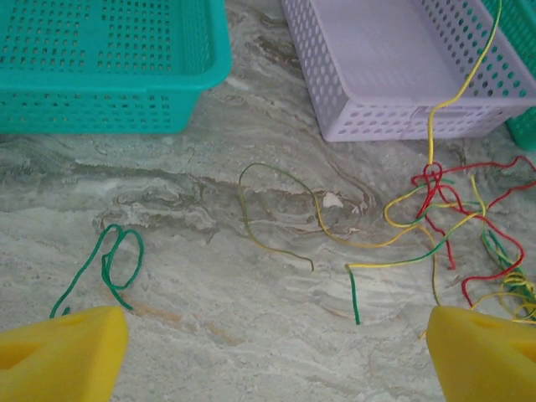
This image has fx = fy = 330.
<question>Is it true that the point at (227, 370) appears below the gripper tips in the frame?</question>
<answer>yes</answer>
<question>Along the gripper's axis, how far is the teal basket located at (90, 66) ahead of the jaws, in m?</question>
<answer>0.307</answer>
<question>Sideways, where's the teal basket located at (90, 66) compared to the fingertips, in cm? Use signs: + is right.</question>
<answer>-20.0</answer>
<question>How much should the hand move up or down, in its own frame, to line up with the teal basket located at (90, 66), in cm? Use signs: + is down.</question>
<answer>-5.2</answer>
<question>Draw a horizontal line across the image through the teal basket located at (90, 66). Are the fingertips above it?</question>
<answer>no</answer>
